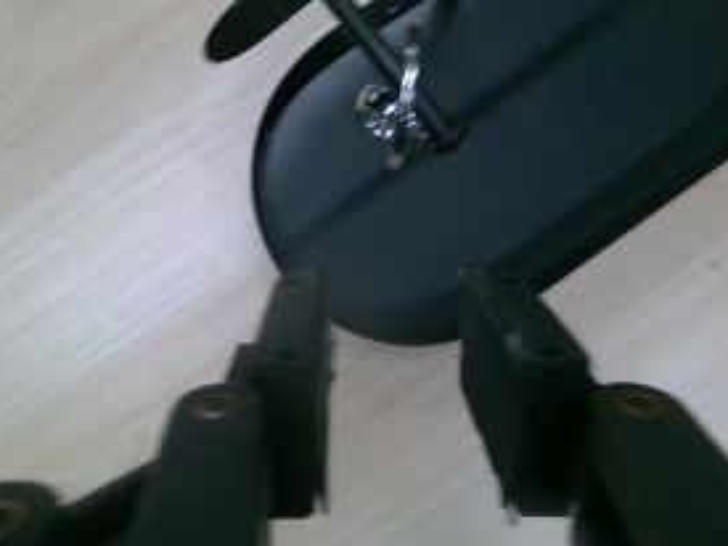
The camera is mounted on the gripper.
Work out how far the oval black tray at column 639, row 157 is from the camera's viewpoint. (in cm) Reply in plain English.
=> The depth is 29.8 centimetres.
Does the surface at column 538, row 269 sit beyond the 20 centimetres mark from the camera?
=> yep
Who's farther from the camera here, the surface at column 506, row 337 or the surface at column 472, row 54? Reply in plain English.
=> the surface at column 472, row 54
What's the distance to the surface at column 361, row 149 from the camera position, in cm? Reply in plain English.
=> It's roughly 28.4 centimetres from the lens.
